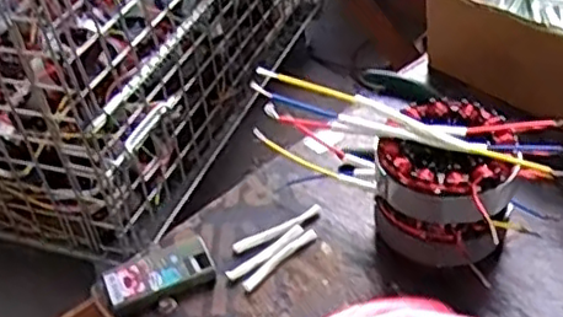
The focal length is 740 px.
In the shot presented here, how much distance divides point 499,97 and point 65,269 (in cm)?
83.2

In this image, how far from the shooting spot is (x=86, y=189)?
1078 millimetres

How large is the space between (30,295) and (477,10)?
0.95 meters

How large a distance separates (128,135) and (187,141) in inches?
7.12

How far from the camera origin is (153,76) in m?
1.05

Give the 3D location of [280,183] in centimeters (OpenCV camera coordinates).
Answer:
(0.0, 1.8, 53.3)

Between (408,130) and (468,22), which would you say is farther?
(468,22)

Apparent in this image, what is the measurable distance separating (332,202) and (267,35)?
916mm

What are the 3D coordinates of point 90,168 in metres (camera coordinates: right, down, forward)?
(-0.264, 0.014, 1.041)

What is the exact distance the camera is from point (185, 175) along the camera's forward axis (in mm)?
1216

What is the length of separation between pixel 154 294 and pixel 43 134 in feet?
2.14

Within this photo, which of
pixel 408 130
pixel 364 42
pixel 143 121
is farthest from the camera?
pixel 364 42

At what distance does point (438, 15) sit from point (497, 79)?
0.07 m

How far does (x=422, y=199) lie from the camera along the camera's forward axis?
0.43m

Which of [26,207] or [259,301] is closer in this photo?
[259,301]

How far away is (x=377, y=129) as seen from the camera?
45.8 centimetres

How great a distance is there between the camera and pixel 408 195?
44.1 cm

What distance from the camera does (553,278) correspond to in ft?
1.50

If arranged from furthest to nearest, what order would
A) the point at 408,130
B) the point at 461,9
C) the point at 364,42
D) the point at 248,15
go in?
1. the point at 364,42
2. the point at 248,15
3. the point at 461,9
4. the point at 408,130

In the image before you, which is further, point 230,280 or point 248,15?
point 248,15

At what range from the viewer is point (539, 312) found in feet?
1.44

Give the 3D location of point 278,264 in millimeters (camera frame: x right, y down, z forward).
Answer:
(-2, 69, 487)

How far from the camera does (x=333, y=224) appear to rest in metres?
0.51
